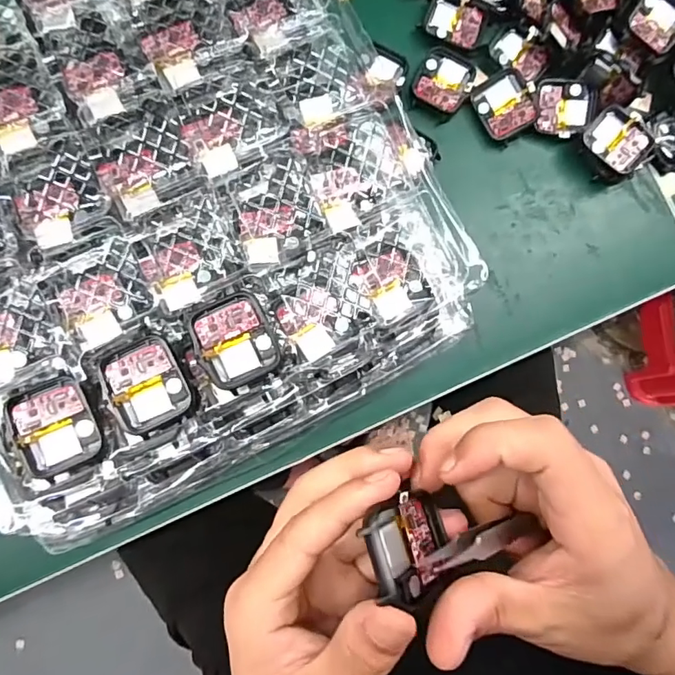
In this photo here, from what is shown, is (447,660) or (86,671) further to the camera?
(86,671)

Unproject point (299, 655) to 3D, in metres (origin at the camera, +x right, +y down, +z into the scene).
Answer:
(-0.015, 0.127, 0.198)

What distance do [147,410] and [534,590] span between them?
18.9 cm

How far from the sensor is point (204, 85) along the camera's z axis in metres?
0.259

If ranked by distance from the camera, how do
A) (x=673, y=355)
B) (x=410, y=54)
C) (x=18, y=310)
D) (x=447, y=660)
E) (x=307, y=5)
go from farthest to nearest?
(x=673, y=355) > (x=410, y=54) > (x=307, y=5) > (x=18, y=310) > (x=447, y=660)

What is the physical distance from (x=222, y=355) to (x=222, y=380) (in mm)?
13

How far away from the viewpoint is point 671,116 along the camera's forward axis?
0.357 metres

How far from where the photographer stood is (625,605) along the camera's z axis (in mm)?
188

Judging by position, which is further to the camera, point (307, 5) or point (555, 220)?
point (555, 220)

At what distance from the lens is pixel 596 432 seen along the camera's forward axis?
3.502 ft

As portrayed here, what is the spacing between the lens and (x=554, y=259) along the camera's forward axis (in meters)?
0.348

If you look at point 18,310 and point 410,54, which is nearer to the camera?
point 18,310

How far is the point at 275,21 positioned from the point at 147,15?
0.068 meters

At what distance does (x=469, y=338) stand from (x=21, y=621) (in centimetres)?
107.1

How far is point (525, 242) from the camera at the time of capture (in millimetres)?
347

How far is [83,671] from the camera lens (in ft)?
3.216

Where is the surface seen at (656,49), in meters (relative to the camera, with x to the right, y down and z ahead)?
(0.218, -0.197, 0.339)

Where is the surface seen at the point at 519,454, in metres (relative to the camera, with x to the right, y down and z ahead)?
(0.064, 0.041, 0.174)

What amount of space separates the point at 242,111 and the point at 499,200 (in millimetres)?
185

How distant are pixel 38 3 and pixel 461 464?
31.5 cm

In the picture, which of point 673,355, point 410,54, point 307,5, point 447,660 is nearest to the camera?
point 447,660

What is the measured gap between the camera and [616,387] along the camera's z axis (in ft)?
3.594

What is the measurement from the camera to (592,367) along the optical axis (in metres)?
1.093
